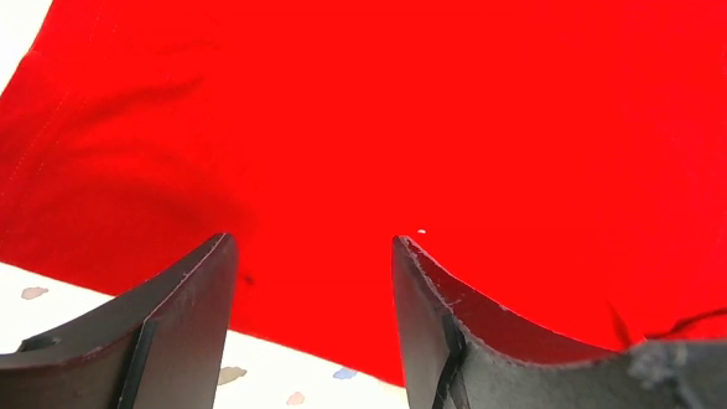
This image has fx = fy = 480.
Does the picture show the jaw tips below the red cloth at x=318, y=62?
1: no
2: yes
2

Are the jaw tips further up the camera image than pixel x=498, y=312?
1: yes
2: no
1

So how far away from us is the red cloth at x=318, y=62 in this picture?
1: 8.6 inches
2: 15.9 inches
1

